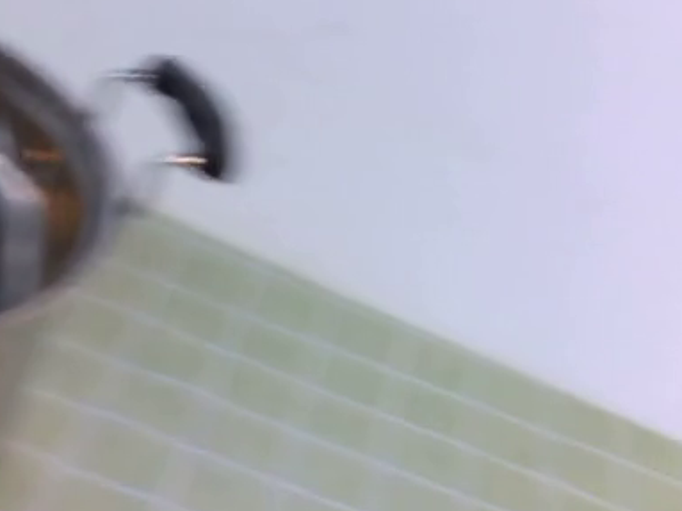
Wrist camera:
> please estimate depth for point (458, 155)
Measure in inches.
24.0 in.
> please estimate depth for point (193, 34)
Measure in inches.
23.4 in.
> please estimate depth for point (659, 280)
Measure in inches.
25.0 in.
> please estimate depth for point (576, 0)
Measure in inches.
22.1 in.
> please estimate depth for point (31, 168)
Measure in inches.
17.6 in.
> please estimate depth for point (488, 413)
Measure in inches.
24.3 in.
